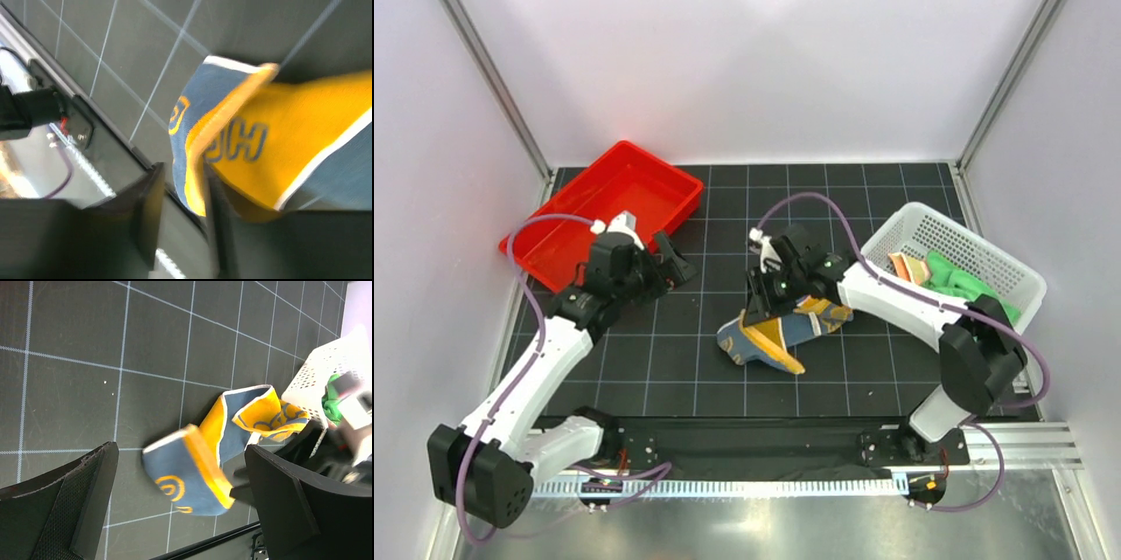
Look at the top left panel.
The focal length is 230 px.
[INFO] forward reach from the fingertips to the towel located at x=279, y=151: 4.3 centimeters
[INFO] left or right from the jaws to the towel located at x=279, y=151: right
